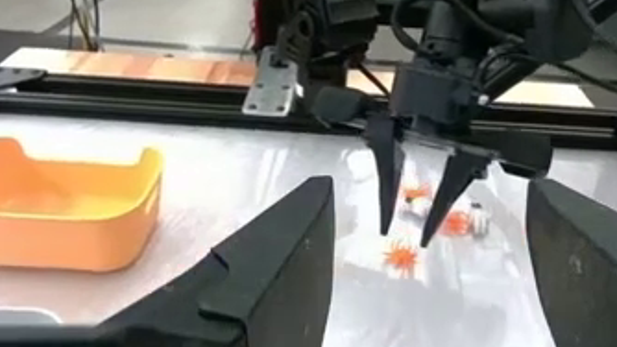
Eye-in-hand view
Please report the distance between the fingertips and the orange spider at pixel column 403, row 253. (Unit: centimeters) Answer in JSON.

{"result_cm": 40.1}

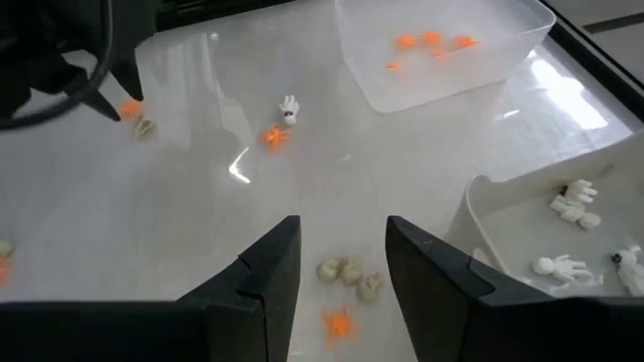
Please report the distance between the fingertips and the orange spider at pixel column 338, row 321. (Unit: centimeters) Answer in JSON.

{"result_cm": 15.6}

